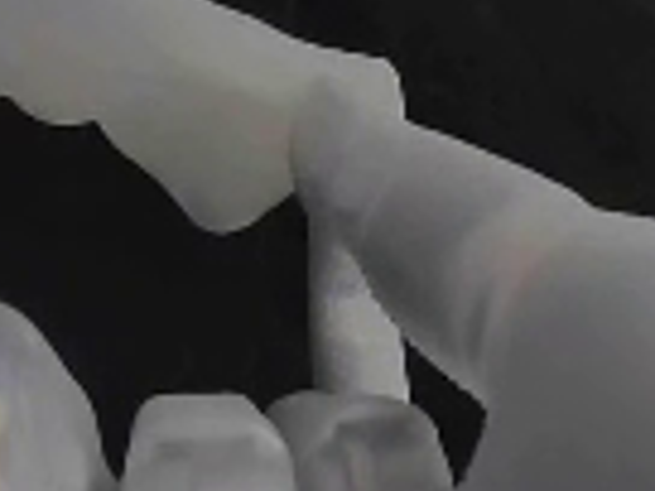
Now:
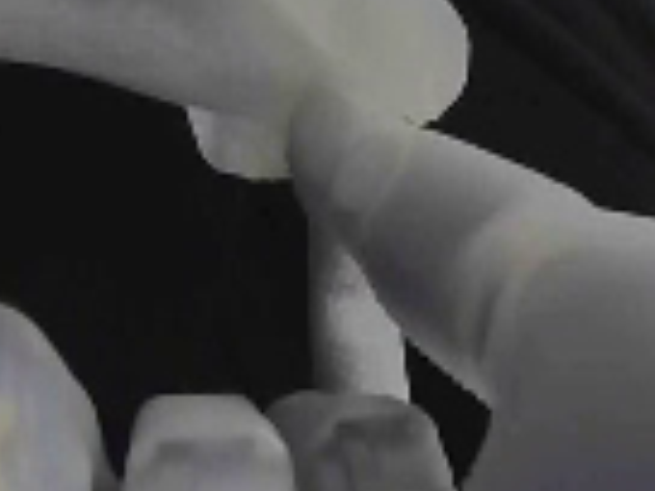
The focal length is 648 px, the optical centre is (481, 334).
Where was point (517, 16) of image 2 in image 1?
out of view
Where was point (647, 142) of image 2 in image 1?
out of view
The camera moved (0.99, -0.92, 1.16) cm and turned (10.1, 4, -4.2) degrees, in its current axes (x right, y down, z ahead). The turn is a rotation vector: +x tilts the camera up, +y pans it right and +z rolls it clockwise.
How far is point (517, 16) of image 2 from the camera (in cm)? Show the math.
Same point in image 1: out of view, so can't triangulate
Estimated depth ≈ 92.8 cm
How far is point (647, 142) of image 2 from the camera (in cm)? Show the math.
Same point in image 1: out of view, so can't triangulate
Estimated depth ≈ 104.8 cm
